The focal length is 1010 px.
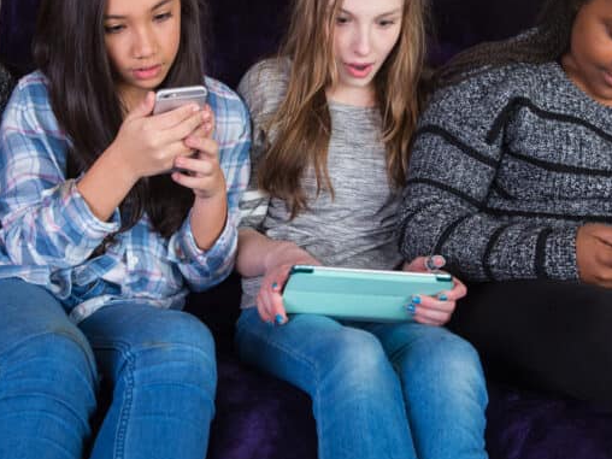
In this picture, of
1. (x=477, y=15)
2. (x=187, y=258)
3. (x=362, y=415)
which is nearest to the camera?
(x=362, y=415)

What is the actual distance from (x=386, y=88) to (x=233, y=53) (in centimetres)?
28

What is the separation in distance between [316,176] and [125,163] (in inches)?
13.8

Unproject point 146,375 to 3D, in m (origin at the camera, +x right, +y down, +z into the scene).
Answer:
(-0.19, 0.17, 1.19)

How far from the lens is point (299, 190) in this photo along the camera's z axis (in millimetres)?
1520

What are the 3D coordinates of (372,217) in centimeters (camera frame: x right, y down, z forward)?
(10, -2, 156)

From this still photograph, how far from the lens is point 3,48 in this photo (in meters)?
1.64

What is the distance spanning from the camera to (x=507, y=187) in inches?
59.6

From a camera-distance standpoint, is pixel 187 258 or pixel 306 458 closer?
pixel 306 458

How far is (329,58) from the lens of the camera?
150 centimetres

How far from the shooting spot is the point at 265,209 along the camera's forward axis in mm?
1566

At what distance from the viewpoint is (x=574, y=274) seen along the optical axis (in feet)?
4.51

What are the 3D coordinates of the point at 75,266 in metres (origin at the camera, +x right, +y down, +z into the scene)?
(-0.33, 0.05, 1.41)

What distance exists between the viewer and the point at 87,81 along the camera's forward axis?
1351 mm

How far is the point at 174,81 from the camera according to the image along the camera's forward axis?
4.79 ft

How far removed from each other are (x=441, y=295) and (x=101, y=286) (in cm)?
48

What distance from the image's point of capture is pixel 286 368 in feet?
4.34

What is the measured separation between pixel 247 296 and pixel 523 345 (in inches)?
16.7

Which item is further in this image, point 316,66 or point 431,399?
point 316,66

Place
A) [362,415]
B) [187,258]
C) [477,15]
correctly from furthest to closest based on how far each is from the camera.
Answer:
[477,15] > [187,258] > [362,415]

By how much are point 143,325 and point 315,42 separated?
0.51 metres

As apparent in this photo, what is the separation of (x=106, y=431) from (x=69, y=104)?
474 millimetres
